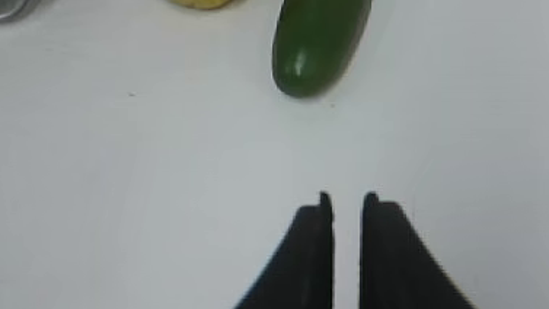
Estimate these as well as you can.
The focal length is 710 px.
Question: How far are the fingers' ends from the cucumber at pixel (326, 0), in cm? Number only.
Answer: 29.2

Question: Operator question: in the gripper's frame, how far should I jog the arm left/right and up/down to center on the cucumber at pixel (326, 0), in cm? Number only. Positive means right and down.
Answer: [-0.5, 4.3]

